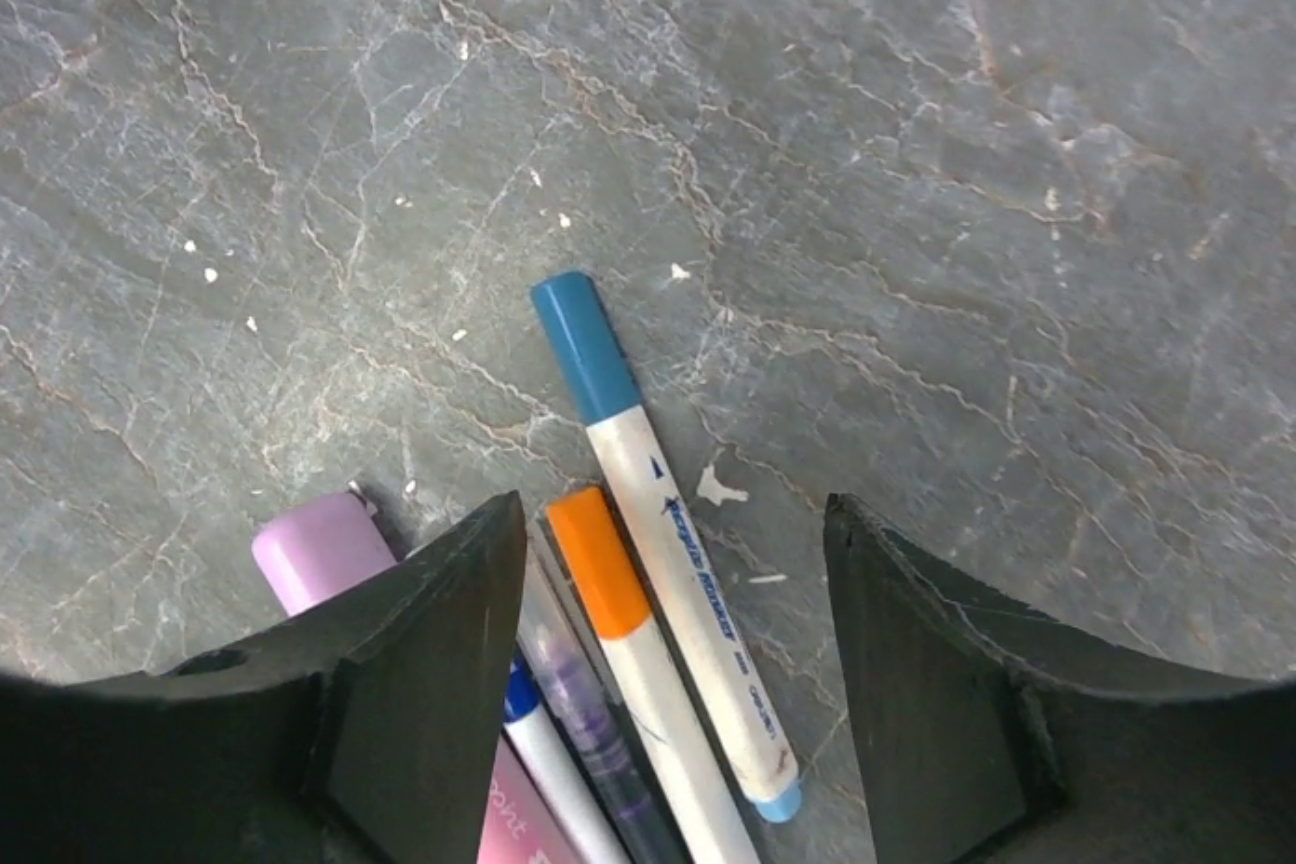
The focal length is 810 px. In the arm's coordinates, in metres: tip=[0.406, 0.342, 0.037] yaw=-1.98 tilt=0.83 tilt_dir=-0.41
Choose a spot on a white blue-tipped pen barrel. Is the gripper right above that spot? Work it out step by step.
White blue-tipped pen barrel: pixel (645, 492)
Where the gripper would land: (675, 495)
Gap right in the picture ≈ -0.006 m
Gap up in the picture ≈ 0.001 m
Picture right, in the arm's axes = (cos(yaw), sin(yaw)) = (cos(-1.98), sin(-1.98)) = (-0.398, -0.917)
Picture up, in the arm's axes = (-sin(yaw), cos(yaw)) = (0.917, -0.398)
Move = gap right * picture right + gap up * picture up = -0.006 * (-0.398, -0.917) + 0.001 * (0.917, -0.398) = (0.003, 0.005) m
Target = tip + move = (0.406, 0.342) + (0.003, 0.005) = (0.409, 0.347) m
Distance to move = sqrt(0.003^2 + 0.005^2) = 0.006 m
Lined up (within 0.02 m)? 0.006 < 0.02, so yes
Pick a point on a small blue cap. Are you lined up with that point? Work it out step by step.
Small blue cap: pixel (777, 809)
Where the gripper would land: (675, 495)
Gap right in the picture ≈ 0.022 m
Gap up in the picture ≈ -0.068 m
Picture right, in the arm's axes = (cos(yaw), sin(yaw)) = (cos(-1.98), sin(-1.98)) = (-0.398, -0.917)
Picture up, in the arm's axes = (-sin(yaw), cos(yaw)) = (0.917, -0.398)
Move = gap right * picture right + gap up * picture up = 0.022 * (-0.398, -0.917) + (-0.068) * (0.917, -0.398) = (-0.071, 0.007) m
Target = tip + move = (0.406, 0.342) + (-0.071, 0.007) = (0.335, 0.349) m
Distance to move = sqrt((-0.071)^2 + 0.007^2) = 0.071 m
Lined up (within 0.02 m)? 0.071 >= 0.02, so no
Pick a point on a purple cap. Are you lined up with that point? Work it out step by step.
Purple cap: pixel (323, 552)
Where the gripper would land: (675, 495)
Gap right in the picture ≈ -0.069 m
Gap up in the picture ≈ -0.009 m
Picture right, in the arm's axes = (cos(yaw), sin(yaw)) = (cos(-1.98), sin(-1.98)) = (-0.398, -0.917)
Picture up, in the arm's axes = (-sin(yaw), cos(yaw)) = (0.917, -0.398)
Move = gap right * picture right + gap up * picture up = -0.069 * (-0.398, -0.917) + (-0.009) * (0.917, -0.398) = (0.019, 0.067) m
Target = tip + move = (0.406, 0.342) + (0.019, 0.067) = (0.425, 0.409) m
Distance to move = sqrt(0.019^2 + 0.067^2) = 0.070 m
Lined up (within 0.02 m)? 0.070 >= 0.02, so no
